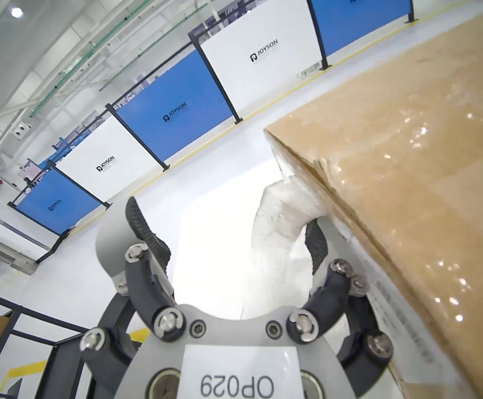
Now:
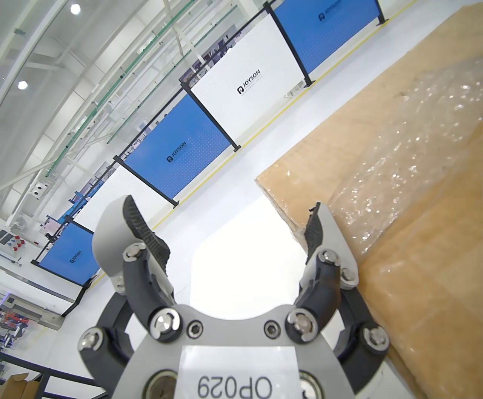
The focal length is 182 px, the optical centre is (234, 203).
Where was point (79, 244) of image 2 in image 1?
[60, 192]
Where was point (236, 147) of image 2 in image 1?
[238, 119]
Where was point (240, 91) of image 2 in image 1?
[253, 59]
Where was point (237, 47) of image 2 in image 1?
[258, 10]
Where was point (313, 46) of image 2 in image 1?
[337, 27]
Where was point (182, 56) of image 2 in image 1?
[196, 8]
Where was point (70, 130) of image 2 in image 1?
[61, 69]
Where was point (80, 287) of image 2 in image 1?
[57, 236]
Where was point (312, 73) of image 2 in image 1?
[330, 56]
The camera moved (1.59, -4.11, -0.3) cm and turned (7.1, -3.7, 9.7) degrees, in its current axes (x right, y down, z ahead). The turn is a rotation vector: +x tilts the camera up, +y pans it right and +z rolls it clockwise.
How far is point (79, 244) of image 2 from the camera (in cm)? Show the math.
In image 1: (60, 192)
Lens distortion: too large to triangulate
Depth ≈ 326.5 cm
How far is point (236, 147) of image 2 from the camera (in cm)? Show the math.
In image 1: (238, 119)
Lens distortion: small
With the camera's turn undone = (238, 119) rotated by (-7.1, 3.7, -9.7) degrees = (238, 144)
Shift in y = 144 - 147 = -3 px, too small to triangulate
Depth ≈ 293.1 cm
